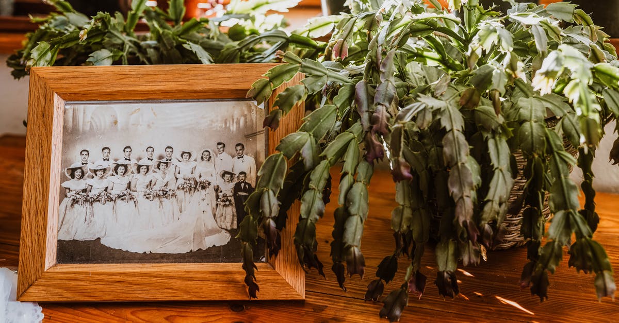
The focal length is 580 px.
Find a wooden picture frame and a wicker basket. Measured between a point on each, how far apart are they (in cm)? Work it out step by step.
Wooden picture frame: pixel (133, 274), depth ≈ 55.6 cm
Wicker basket: pixel (517, 197), depth ≈ 56.9 cm
Offset across the image ≈ 37.9 cm
Depth offset = 56.9 − 55.6 = 1.3 cm
Distance = √(offset across the image² + depth offset²) = √(37.9² + 1.3²) = 37.9 cm
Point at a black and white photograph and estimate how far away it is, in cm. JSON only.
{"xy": [157, 180], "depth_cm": 57.8}
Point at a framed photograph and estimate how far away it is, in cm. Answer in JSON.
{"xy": [146, 185], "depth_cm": 57.8}
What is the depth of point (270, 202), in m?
0.493
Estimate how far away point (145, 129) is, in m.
0.581
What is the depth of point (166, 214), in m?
0.575
